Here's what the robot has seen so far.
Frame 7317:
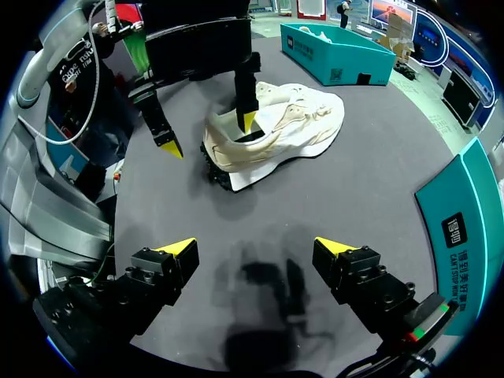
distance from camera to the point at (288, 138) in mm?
233 mm

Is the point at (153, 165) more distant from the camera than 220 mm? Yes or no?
yes

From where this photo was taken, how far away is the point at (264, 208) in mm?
255 mm

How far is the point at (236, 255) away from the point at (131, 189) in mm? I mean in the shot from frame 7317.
281 mm

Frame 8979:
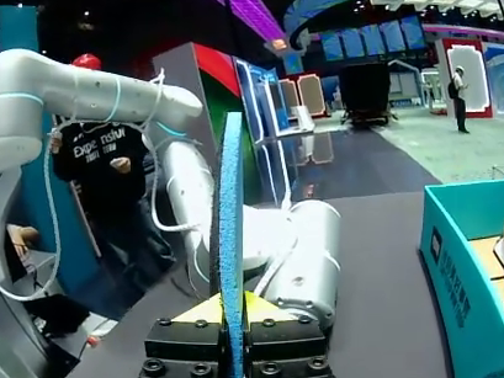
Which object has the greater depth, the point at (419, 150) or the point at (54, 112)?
the point at (419, 150)

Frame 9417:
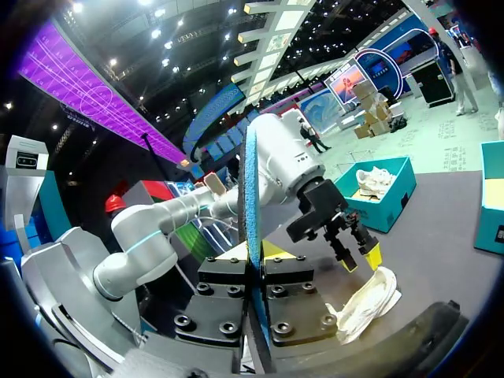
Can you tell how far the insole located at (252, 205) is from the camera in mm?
99 mm

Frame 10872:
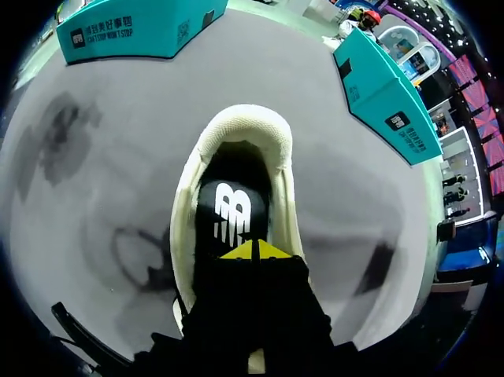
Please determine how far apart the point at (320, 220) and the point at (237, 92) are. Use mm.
214 mm

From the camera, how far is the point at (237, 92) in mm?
217 mm

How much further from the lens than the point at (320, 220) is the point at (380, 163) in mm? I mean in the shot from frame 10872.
90 mm

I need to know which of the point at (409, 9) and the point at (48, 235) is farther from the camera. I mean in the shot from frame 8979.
the point at (409, 9)

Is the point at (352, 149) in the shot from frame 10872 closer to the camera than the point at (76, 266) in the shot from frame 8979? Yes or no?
yes

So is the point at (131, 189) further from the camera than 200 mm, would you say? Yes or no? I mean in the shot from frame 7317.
yes

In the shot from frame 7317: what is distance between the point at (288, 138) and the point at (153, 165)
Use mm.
298 mm

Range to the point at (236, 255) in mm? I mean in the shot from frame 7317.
225 mm

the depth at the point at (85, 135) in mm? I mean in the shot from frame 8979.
1156 mm

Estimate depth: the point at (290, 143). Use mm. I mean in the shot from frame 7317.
238 mm

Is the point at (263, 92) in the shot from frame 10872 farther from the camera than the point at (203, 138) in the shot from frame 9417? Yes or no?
no

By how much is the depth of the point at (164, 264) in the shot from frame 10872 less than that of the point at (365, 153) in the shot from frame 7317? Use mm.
140 mm

